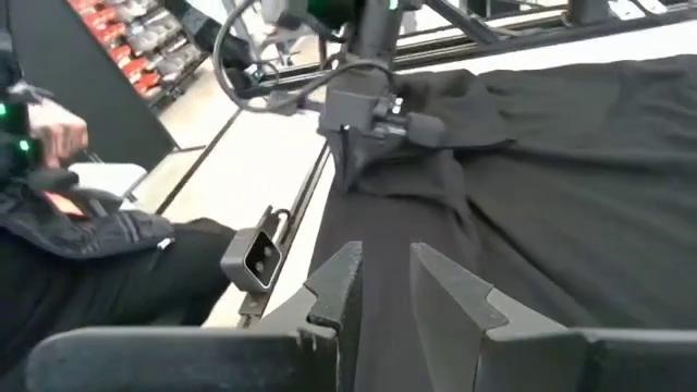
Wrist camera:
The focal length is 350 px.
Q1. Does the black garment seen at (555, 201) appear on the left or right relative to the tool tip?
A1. right

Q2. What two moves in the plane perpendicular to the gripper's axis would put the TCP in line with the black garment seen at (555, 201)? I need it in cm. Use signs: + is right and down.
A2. 17.6, 5.9

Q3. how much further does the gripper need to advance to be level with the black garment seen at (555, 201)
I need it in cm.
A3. 20.0

